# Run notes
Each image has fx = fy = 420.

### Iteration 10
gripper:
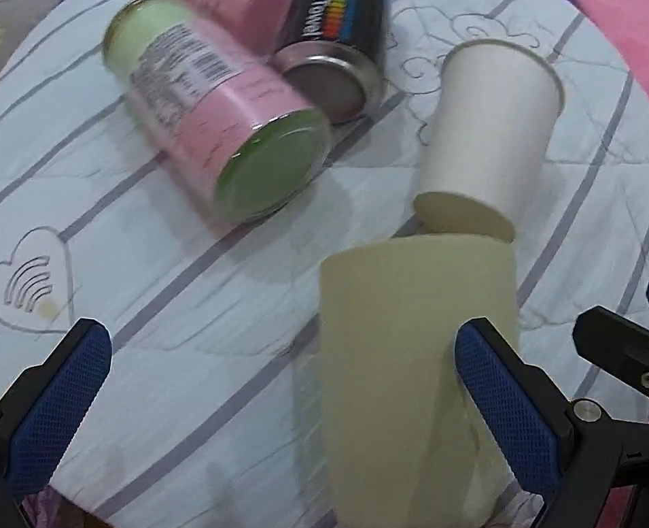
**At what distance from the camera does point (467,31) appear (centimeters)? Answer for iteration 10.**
roughly 26.6cm


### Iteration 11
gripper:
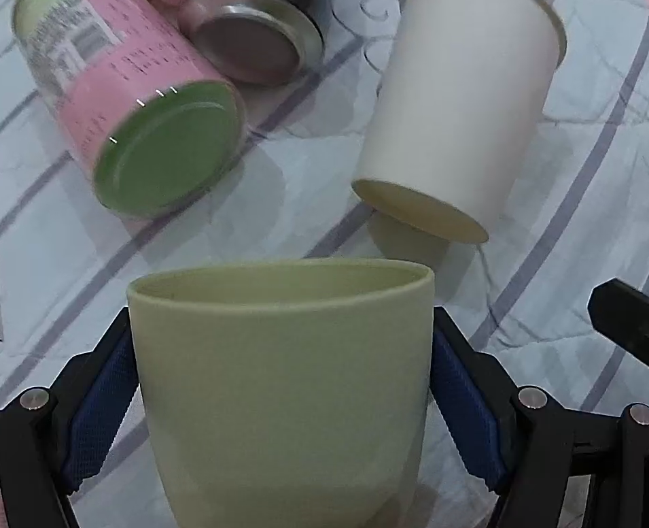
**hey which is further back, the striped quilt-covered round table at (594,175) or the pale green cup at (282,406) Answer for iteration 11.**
the striped quilt-covered round table

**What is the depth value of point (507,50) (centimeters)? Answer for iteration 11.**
roughly 11.5cm

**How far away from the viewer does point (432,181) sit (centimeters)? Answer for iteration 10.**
roughly 17.6cm

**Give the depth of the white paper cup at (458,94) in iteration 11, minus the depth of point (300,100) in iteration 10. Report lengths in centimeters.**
-5.1cm

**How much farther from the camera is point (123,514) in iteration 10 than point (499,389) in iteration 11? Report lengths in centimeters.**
7.6cm

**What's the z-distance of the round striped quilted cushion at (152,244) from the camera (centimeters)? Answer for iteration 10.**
roughly 19.9cm

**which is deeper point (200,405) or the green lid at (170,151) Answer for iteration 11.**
the green lid at (170,151)

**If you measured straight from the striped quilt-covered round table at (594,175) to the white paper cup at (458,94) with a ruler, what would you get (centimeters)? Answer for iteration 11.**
roughly 9.7cm

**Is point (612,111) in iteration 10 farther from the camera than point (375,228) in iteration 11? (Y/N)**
Y

